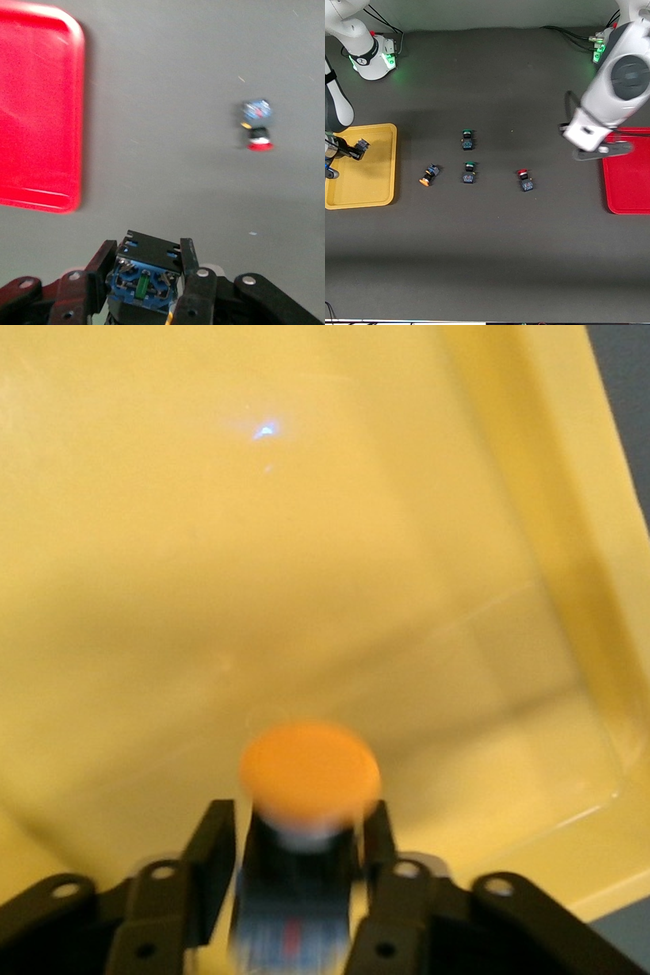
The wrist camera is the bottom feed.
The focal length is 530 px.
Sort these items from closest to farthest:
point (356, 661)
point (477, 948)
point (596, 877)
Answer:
1. point (477, 948)
2. point (356, 661)
3. point (596, 877)

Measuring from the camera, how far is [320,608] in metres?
0.173

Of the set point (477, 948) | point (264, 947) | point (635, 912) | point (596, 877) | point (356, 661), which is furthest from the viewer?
point (635, 912)

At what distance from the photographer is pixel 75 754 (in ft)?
0.617

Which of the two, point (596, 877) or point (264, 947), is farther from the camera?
point (596, 877)

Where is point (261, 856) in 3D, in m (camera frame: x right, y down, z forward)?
(-0.016, 0.054, 0.136)

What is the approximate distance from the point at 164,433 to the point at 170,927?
4.94 inches

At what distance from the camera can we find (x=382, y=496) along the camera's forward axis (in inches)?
6.32

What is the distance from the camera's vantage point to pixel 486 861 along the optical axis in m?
0.225

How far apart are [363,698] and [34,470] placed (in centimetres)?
12.5

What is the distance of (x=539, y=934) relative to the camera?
94 mm

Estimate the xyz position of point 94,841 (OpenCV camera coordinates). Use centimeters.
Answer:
(-9.2, 7.6, 20.5)

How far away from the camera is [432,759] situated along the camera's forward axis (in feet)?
0.663

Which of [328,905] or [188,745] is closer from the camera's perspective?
[328,905]

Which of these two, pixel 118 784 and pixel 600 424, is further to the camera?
pixel 118 784

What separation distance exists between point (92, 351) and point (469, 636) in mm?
142

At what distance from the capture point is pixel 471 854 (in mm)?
224

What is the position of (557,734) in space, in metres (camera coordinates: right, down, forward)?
(0.090, 0.033, 0.203)

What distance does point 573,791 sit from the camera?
215 mm

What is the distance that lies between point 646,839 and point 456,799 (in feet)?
0.236

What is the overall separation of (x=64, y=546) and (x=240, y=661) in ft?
0.213

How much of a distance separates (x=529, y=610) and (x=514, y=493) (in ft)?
0.133

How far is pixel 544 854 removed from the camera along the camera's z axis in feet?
0.708
